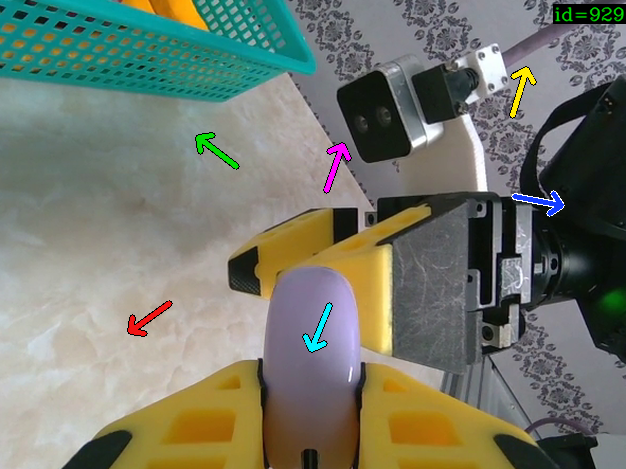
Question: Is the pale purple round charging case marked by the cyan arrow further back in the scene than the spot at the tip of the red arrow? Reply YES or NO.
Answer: NO

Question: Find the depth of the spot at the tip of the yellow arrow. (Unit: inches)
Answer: The spot at the tip of the yellow arrow sits about 22.7 inches away.

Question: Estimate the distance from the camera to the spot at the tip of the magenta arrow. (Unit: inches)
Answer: 28.4 inches or so.

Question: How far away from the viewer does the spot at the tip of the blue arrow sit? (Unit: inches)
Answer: About 8.1 inches.

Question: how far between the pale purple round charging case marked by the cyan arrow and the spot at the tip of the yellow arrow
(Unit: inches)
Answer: About 24.8 inches apart.

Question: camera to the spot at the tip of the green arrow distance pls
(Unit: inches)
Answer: That's 15.7 inches.

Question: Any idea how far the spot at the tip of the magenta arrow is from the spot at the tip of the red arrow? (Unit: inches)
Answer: Roughly 21.0 inches in a straight line.

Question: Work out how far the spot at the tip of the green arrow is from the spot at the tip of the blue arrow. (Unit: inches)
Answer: About 12.3 inches apart.

